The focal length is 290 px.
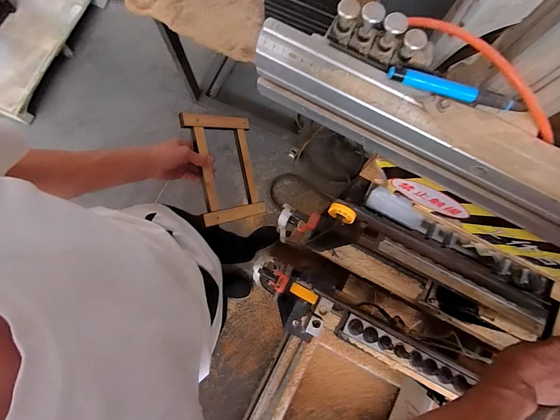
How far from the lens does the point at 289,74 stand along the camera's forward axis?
290 millimetres

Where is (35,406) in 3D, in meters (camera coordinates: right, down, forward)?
(-0.118, 0.095, 0.140)

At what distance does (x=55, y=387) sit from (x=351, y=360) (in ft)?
4.842

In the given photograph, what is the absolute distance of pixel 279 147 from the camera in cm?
159.9

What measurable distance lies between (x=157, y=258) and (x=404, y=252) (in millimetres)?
515

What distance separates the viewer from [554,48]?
0.209m

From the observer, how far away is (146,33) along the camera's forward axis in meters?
1.742

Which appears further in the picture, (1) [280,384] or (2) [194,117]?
(1) [280,384]

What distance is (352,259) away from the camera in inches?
38.43

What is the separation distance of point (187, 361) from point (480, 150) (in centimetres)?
35.7

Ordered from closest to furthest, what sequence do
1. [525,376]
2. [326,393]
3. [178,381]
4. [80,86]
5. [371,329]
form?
[178,381]
[525,376]
[371,329]
[326,393]
[80,86]

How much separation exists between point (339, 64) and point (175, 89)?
1.668 meters

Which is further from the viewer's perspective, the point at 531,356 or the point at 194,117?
the point at 194,117

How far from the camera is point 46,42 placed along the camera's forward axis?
1790mm

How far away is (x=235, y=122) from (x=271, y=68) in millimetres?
415

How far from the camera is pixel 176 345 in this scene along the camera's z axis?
0.971ft

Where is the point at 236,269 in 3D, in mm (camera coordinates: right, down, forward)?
(-221, 302, 1467)

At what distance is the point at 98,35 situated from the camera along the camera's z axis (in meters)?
1.822

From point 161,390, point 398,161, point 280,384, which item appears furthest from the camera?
point 280,384

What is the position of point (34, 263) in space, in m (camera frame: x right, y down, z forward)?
(-0.157, 0.034, 0.185)

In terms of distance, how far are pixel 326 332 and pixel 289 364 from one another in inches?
11.33

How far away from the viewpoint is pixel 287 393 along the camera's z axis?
1.117 meters

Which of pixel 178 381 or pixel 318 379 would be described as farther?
pixel 318 379
